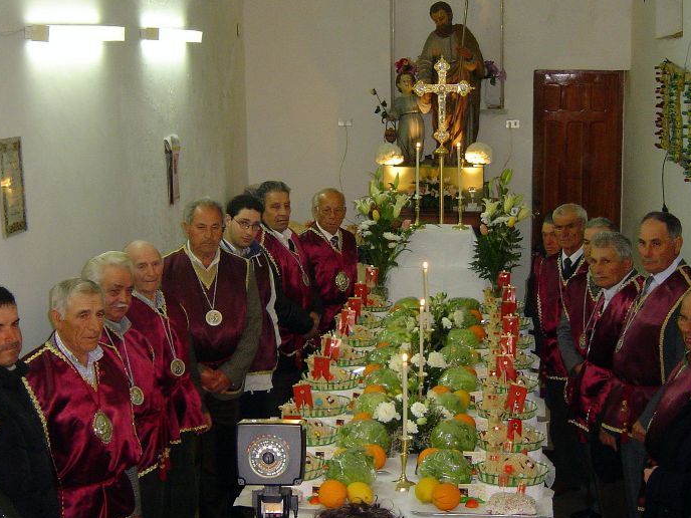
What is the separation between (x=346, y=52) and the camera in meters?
12.8

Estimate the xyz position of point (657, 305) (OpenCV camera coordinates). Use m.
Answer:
(1.56, 0.23, 5.60)

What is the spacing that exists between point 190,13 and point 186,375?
5.11m

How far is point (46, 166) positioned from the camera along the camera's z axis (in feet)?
19.9

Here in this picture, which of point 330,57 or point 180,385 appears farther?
point 330,57

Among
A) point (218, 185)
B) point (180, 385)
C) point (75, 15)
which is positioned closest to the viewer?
point (180, 385)

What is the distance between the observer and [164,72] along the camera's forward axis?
8851mm

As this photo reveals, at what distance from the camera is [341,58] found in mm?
12777

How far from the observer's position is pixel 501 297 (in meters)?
7.93

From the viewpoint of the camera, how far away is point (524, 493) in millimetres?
4582

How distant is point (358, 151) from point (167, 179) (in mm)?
4405

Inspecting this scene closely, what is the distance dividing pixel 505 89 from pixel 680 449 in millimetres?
8704

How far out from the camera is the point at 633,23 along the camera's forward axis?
12.3 metres

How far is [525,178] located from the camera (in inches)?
502

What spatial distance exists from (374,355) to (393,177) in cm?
561

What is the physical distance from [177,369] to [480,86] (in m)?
7.54

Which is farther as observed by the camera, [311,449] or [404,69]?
[404,69]

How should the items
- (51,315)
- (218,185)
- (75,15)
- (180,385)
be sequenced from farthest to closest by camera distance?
(218,185) → (75,15) → (180,385) → (51,315)

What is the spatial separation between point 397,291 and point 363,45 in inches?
185

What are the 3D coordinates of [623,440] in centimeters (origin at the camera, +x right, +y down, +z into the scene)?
(140, 91, 565)

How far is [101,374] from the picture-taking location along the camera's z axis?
4.66 m

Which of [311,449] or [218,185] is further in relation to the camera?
[218,185]

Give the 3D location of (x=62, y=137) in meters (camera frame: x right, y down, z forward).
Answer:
(-1.61, -0.69, 6.35)
